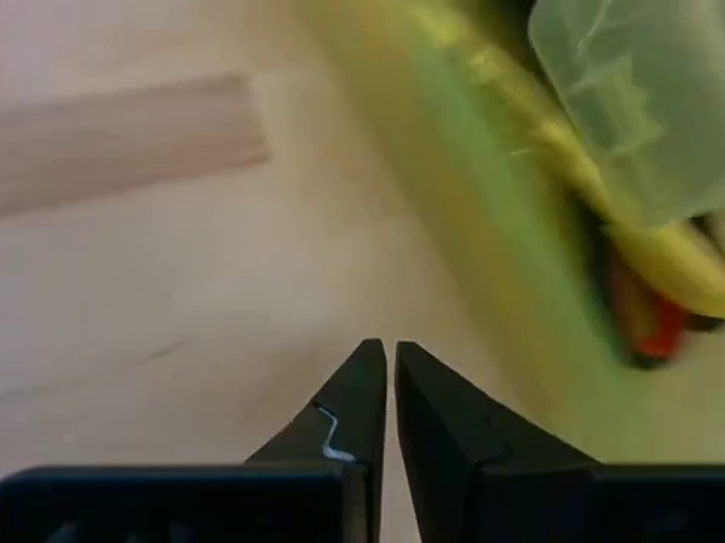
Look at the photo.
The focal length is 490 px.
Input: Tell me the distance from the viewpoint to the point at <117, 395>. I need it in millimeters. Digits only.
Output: 104
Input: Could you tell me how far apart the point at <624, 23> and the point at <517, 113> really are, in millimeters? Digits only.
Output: 33
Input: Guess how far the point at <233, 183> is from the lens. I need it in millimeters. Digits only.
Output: 115
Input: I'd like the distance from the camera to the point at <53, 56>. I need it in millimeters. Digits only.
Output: 100
